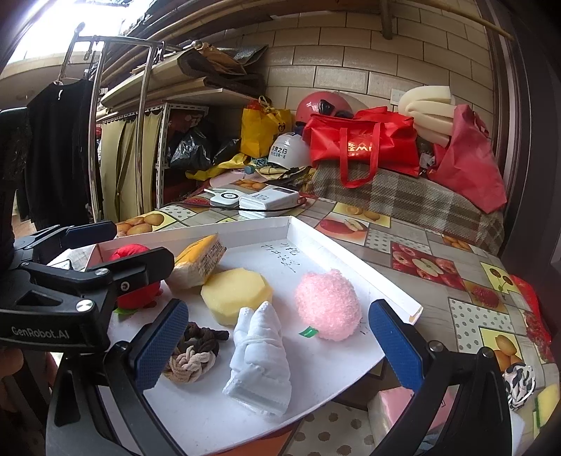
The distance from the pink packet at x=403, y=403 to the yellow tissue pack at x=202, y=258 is 22.3 cm.
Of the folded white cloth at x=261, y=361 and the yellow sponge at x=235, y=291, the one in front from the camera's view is the folded white cloth.
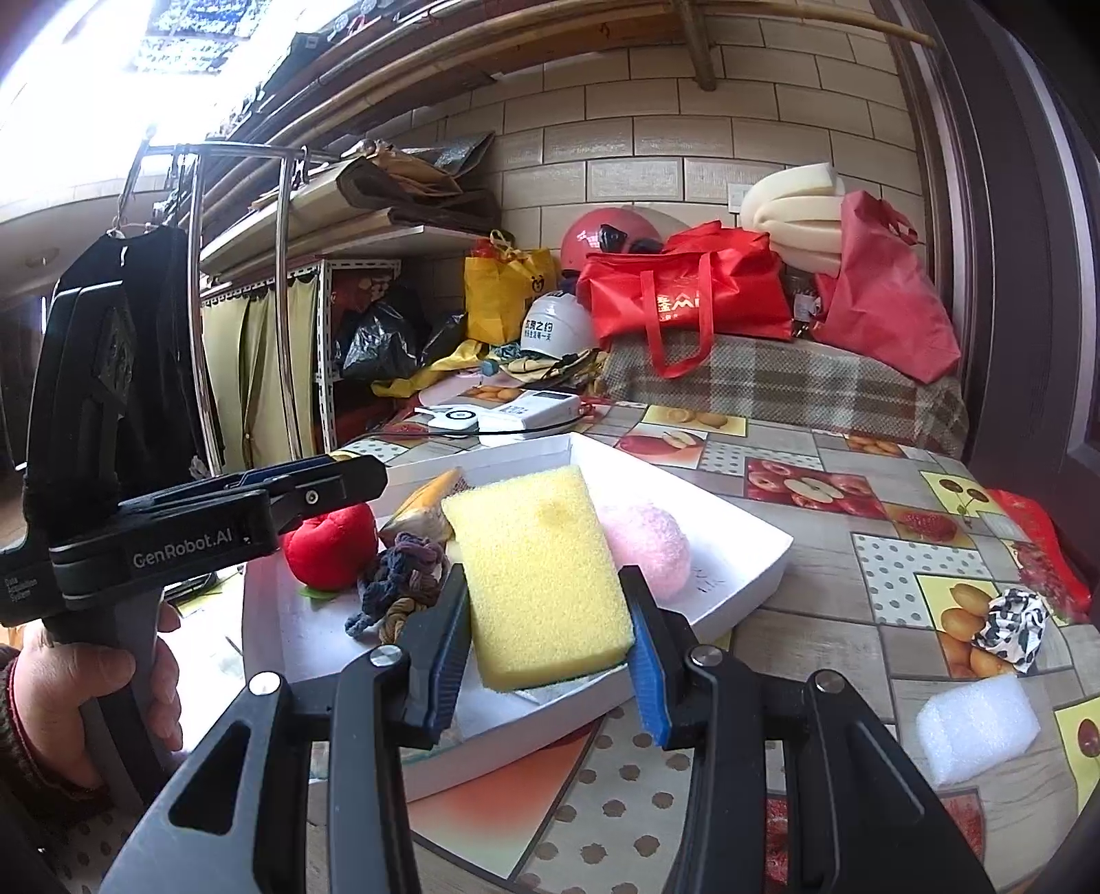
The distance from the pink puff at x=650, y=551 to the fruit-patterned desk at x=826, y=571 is 15.8 cm.
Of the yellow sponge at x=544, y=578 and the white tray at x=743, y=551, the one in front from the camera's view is the yellow sponge.
